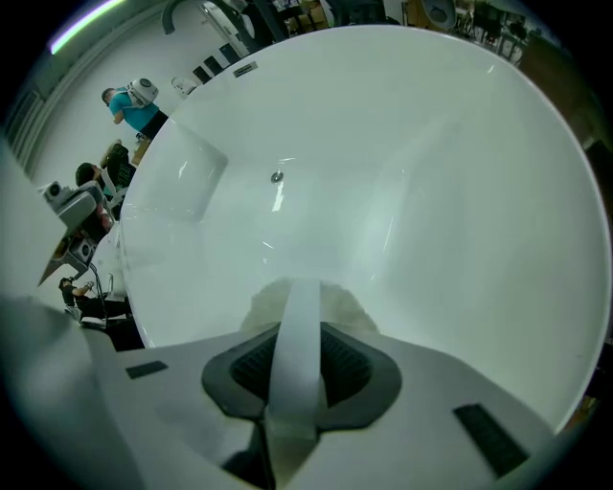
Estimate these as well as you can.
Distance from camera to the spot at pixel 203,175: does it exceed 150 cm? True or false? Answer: False
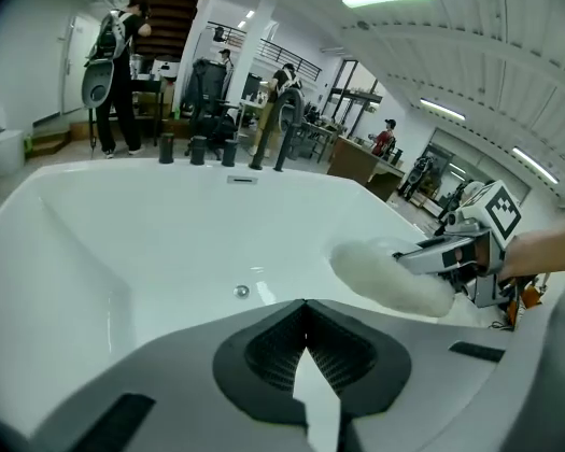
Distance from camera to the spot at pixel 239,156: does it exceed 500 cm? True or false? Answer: False
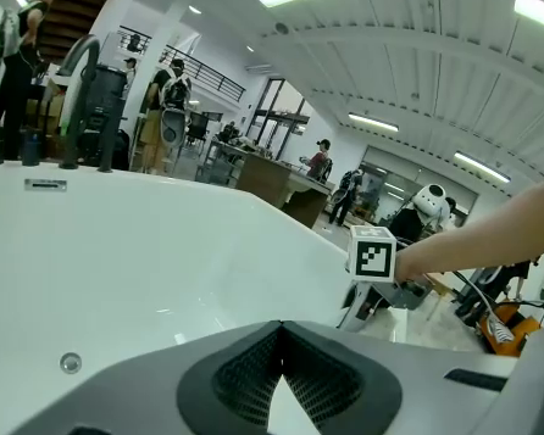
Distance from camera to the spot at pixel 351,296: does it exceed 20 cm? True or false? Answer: True
